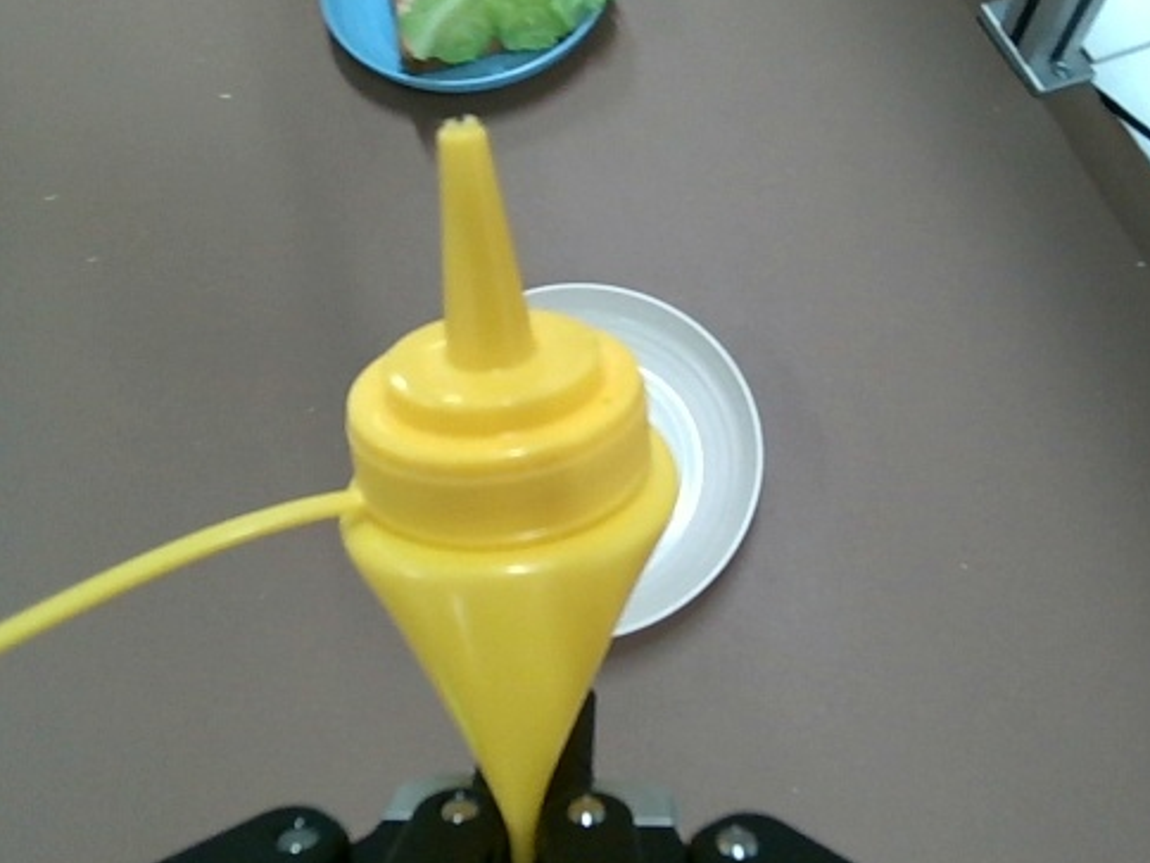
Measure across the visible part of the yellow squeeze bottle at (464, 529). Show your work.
Real size ≈ 3.5 cm
Edge pixels: (356, 497), (633, 581)
Size in the image = √((633 − 356)² + (581 − 497)²) = 289 px
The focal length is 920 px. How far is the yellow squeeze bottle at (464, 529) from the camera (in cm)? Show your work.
Distance = focal length × real size ÷ size in the image = 920 × 3.5 ÷ 289 = 11.1 cm
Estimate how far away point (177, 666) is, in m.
0.472
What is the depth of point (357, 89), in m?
0.616
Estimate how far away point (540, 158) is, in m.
0.587
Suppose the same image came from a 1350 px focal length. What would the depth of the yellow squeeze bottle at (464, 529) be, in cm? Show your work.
Distance = focal length × real size ÷ size in the image = 1350 × 3.5 ÷ 289 = 16.3 cm
